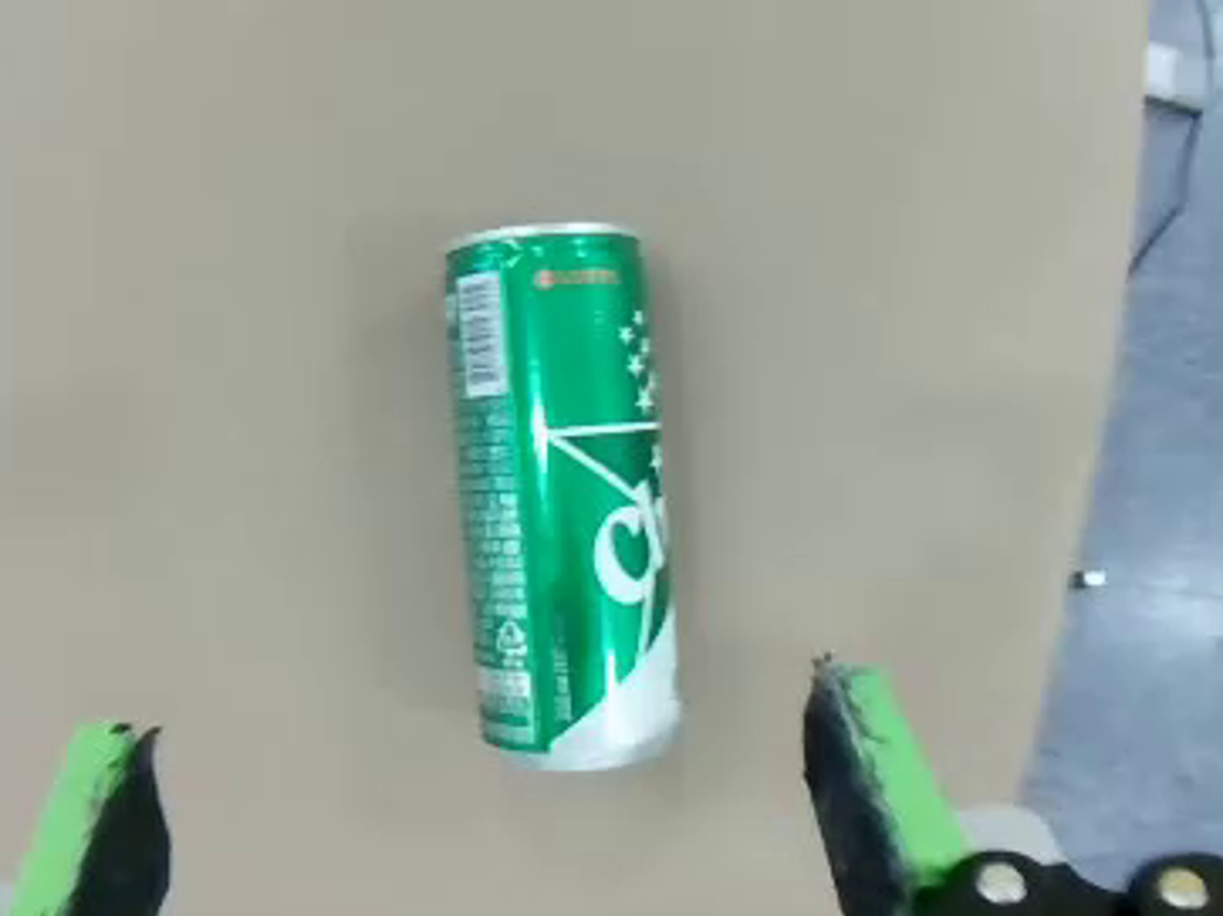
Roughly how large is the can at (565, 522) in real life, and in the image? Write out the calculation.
Actual span ~ 13.3 cm
Opposite edges: (544, 223), (583, 770)
Span in the image = sqrt((583 - 544)**2 + (770 - 223)**2) = 548 px
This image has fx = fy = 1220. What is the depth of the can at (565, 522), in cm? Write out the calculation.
Distance from the camera = focal length * actual span / span in the image = 1220 * 13.3 / 548 = 29.6 cm
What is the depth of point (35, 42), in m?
0.368
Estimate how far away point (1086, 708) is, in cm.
114.1
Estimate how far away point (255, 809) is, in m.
0.349
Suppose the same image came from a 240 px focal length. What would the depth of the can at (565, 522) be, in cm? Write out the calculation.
Distance from the camera = focal length * actual span / span in the image = 240 * 13.3 / 548 = 5.8 cm
